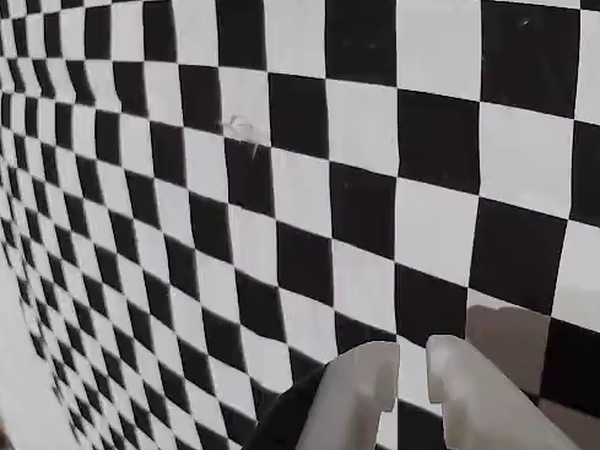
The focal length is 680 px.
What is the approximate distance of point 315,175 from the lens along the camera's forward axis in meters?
0.164

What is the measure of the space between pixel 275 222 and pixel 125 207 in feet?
0.279

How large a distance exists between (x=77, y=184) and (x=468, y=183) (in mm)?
186

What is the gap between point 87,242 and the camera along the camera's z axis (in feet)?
0.918

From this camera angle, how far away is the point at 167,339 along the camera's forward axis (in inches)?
9.89

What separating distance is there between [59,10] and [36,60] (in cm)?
3.9

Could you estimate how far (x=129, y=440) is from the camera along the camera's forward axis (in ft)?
1.088

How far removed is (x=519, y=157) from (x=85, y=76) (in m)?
0.174

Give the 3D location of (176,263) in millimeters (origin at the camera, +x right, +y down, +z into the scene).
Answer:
(-43, 13, 227)

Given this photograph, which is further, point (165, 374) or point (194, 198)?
point (165, 374)

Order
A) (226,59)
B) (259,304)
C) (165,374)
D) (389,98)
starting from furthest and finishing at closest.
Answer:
(165,374), (259,304), (226,59), (389,98)

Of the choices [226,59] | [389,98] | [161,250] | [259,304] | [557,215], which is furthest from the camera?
[161,250]

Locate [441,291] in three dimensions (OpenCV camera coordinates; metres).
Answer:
(0.031, 0.015, 0.147)

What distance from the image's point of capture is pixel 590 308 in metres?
0.120

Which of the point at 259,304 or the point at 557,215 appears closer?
the point at 557,215

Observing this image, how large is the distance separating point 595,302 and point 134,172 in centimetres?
16.2

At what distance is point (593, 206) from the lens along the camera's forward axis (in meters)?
0.114

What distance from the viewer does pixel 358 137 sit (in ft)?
0.492

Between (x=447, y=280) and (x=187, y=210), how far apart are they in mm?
96

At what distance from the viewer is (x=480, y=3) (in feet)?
0.384

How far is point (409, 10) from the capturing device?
0.129 metres

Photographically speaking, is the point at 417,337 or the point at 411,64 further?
the point at 417,337

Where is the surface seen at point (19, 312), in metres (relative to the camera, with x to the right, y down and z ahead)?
(-0.195, 0.058, 0.415)
